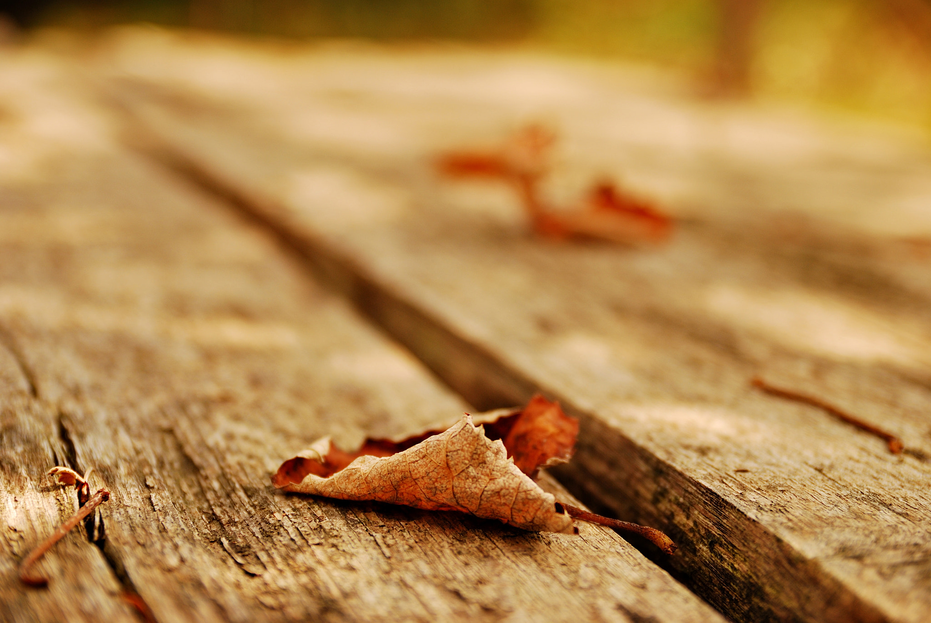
Query: I'm curious how long the dry leaf fragment @ (x=459, y=470) is. [centimeters] No need to be exact. Don't use digits.
Result: seven centimetres
